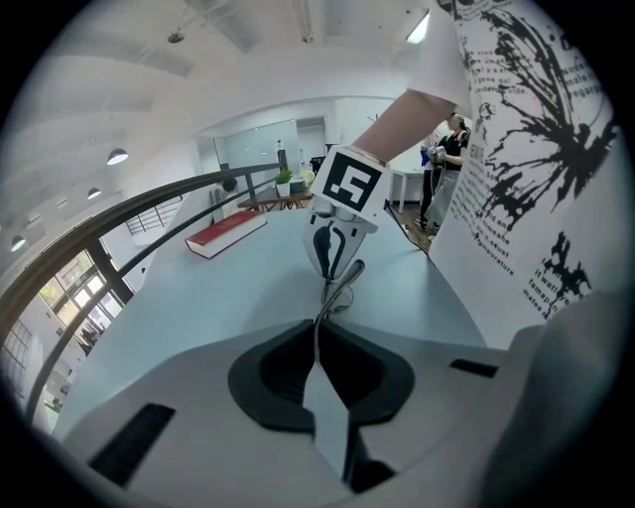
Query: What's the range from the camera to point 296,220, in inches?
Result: 23.3 in.
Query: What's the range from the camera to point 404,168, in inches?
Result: 116.8 in.
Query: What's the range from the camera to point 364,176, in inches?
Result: 5.5 in.
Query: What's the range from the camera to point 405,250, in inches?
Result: 13.9 in.
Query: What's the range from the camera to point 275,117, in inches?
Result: 148.8 in.
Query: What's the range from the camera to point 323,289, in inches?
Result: 10.9 in.
